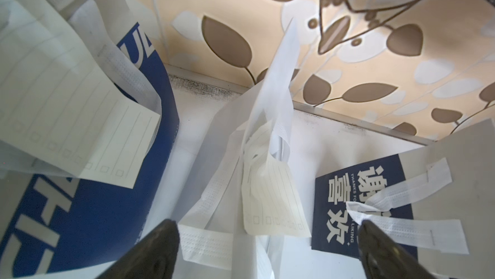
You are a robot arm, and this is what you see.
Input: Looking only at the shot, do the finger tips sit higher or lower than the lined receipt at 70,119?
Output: In the shot, the finger tips appear lower than the lined receipt at 70,119.
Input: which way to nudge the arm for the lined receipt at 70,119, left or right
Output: It's left for the lined receipt at 70,119.
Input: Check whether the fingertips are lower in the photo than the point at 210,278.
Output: No.
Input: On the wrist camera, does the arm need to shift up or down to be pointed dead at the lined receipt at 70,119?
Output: Up, in its own frame.
